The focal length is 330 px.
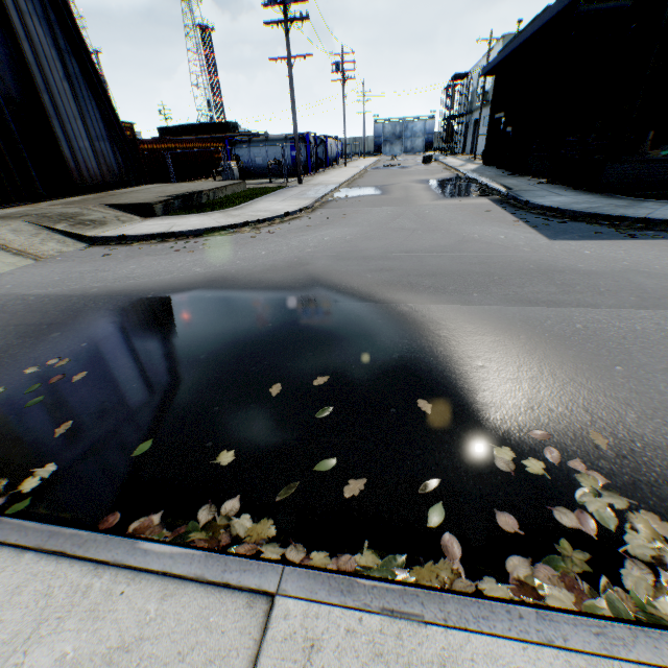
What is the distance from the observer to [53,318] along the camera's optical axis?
203 inches

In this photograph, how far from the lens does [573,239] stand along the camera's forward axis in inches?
294

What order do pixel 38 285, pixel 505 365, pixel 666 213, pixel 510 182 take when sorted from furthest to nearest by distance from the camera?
pixel 510 182, pixel 666 213, pixel 38 285, pixel 505 365

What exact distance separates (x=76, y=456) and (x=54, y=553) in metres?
1.04

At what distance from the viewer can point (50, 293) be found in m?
6.16

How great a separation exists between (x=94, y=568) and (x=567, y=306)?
5555 millimetres

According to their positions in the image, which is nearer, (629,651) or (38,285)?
(629,651)

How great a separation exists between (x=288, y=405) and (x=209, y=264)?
520 centimetres

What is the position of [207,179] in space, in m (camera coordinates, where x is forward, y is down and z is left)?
(28.78, -13.36, 10.93)

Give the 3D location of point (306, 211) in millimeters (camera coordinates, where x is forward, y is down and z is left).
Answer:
(12531, -4601, 1038)

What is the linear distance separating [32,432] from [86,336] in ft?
6.33

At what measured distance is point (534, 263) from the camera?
6215 mm

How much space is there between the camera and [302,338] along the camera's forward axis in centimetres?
421

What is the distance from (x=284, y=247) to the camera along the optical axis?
26.8 feet

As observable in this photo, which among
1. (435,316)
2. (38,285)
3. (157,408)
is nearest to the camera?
(157,408)

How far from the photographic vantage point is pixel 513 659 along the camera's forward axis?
4.53 ft

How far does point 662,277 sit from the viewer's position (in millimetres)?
5332

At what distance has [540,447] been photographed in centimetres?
255

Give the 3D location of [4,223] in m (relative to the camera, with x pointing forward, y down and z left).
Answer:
(9.38, -3.09, 9.24)

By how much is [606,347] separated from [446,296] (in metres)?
2.04

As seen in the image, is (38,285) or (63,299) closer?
(63,299)

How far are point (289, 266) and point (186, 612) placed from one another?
590 centimetres

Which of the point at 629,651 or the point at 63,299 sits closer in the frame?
the point at 629,651
